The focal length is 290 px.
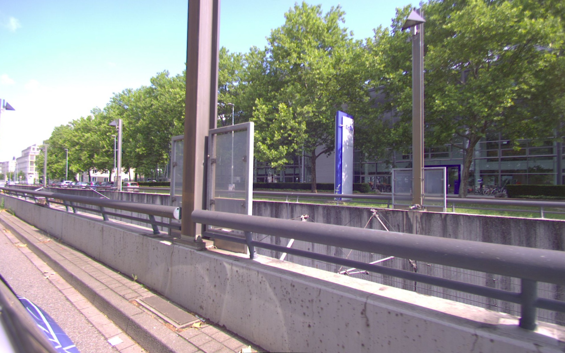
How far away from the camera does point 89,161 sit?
207ft

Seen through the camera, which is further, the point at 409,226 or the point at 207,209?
the point at 207,209

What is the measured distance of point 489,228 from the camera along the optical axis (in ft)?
25.2

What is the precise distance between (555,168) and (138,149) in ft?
187

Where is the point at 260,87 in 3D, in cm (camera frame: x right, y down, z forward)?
(-15, -72, 249)

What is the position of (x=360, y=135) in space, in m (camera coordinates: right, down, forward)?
(5.53, -2.62, 19.69)

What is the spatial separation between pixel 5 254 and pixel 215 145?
27247 millimetres

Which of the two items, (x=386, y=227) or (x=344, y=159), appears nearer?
(x=344, y=159)

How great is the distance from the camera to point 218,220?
15427 millimetres

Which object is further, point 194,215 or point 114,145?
point 114,145

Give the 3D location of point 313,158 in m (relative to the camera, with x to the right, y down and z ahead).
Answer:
(0.29, -0.14, 2.39)

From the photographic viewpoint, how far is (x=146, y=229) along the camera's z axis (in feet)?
68.8

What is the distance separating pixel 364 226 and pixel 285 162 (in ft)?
26.7

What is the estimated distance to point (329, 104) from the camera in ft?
7.43

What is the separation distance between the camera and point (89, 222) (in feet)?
17.2

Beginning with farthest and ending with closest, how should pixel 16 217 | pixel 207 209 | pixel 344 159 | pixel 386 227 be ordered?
pixel 207 209 > pixel 16 217 > pixel 386 227 > pixel 344 159

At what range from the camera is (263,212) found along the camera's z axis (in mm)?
13260

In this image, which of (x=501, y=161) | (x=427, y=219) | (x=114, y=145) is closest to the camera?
(x=427, y=219)

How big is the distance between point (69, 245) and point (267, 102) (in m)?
5.80

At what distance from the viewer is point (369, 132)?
23.6 meters

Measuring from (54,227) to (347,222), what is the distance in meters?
8.49

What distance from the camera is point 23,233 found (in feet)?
24.8

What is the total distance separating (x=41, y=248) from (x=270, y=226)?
8390 mm
